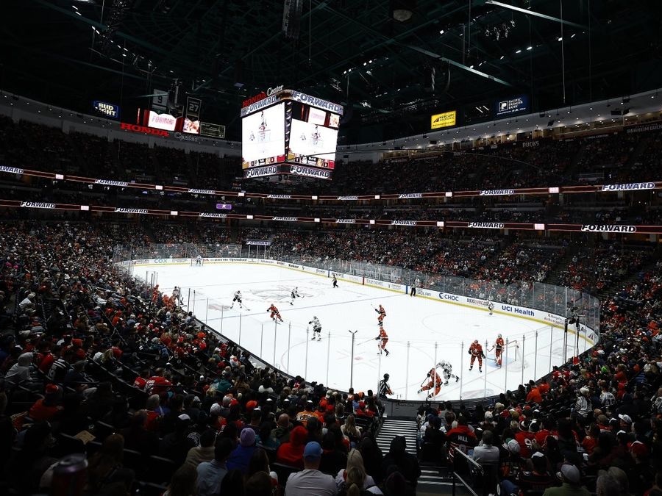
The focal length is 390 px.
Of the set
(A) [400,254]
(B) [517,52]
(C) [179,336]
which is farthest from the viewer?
(A) [400,254]

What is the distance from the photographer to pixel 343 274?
121ft

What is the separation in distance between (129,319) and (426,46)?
27170 mm

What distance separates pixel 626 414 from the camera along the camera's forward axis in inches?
278

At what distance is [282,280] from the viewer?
3600cm

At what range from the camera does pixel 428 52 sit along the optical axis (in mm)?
26355

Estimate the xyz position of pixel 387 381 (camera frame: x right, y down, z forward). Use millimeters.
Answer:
(1740, 4051, 11768)

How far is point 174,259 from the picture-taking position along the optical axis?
40.9 m

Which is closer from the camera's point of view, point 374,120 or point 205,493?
point 205,493

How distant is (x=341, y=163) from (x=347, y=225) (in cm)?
1144

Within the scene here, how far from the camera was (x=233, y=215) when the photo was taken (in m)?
57.6

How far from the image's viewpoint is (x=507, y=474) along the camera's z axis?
210 inches

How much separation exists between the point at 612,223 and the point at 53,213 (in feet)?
181

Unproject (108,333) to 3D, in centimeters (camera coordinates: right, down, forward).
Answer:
(-608, 235, 1133)

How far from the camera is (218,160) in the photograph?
6372 centimetres

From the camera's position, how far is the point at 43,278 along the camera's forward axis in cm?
1639

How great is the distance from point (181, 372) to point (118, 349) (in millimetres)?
1647

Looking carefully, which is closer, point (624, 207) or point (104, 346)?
point (104, 346)

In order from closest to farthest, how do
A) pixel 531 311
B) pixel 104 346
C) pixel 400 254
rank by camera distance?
pixel 104 346 < pixel 531 311 < pixel 400 254

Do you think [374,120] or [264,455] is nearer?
[264,455]

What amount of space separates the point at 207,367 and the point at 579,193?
31.4 metres

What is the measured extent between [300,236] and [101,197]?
81.2 ft

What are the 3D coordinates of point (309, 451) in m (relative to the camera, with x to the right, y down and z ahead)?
(-0.18, 1.79, 3.46)
